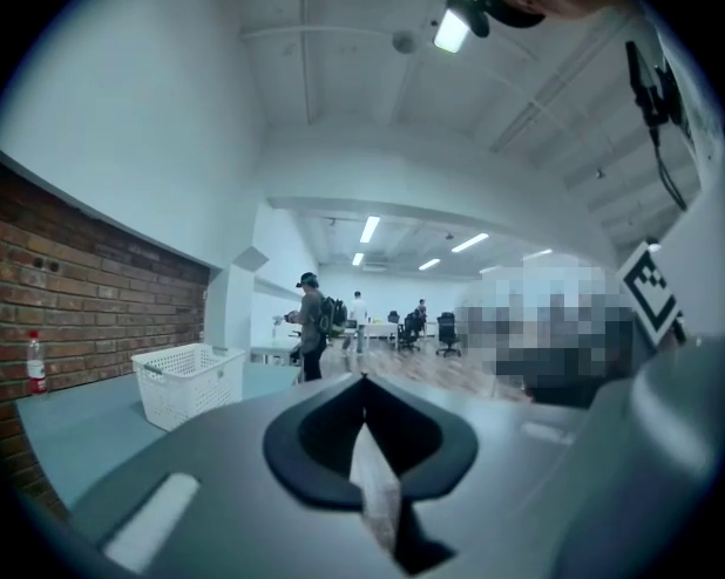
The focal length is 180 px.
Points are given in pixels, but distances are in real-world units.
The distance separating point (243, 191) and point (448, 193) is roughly 6.6 feet.
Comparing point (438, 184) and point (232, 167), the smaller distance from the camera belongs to point (232, 167).
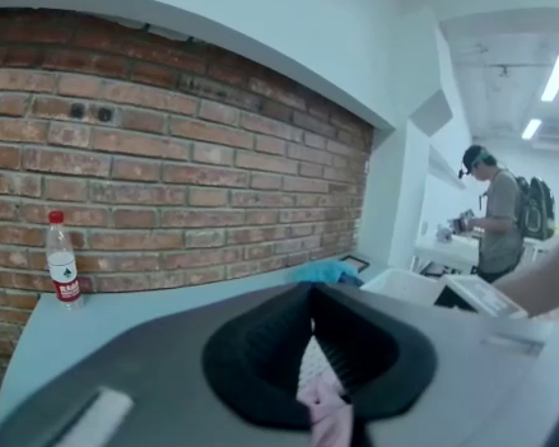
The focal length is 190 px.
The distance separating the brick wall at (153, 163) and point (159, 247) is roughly 0.7 feet.
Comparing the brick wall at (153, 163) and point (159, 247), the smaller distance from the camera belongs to the brick wall at (153, 163).
